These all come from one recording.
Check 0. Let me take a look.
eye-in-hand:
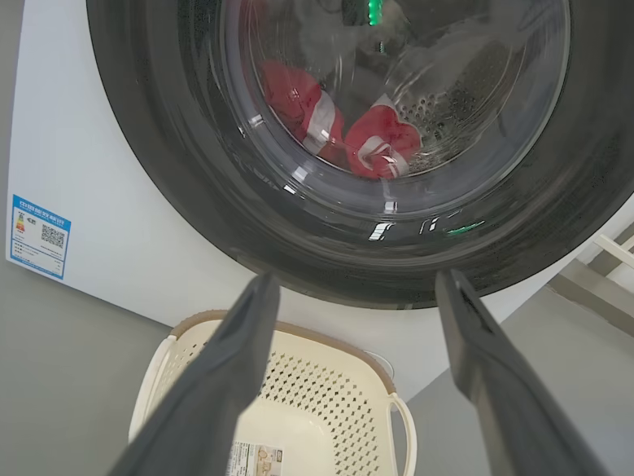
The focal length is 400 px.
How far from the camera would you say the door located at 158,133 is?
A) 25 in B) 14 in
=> B) 14 in
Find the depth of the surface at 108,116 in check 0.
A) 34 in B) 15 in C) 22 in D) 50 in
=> B) 15 in
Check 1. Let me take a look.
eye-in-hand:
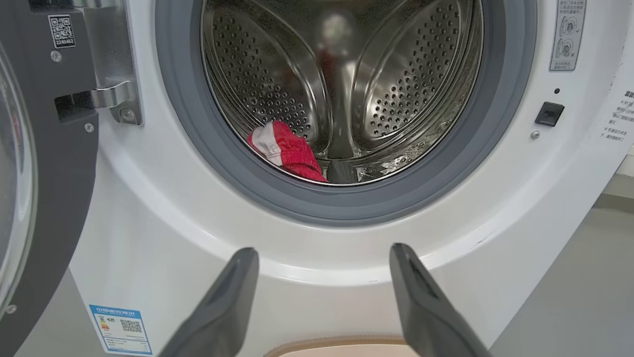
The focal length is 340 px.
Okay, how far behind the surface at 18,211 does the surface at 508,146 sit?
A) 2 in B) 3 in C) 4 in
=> C) 4 in
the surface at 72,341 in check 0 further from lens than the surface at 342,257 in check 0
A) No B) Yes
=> B) Yes
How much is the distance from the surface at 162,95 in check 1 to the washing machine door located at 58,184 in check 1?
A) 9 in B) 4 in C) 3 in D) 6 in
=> B) 4 in
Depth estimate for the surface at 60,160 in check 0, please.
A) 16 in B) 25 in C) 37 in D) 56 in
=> A) 16 in
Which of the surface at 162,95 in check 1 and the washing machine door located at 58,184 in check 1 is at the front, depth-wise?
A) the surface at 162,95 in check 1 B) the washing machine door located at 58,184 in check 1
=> B) the washing machine door located at 58,184 in check 1
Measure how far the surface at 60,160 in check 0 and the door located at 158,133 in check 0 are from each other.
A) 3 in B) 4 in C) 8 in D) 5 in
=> D) 5 in
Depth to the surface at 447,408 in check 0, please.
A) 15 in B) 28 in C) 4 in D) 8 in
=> B) 28 in
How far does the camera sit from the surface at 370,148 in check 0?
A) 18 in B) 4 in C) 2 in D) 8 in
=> A) 18 in
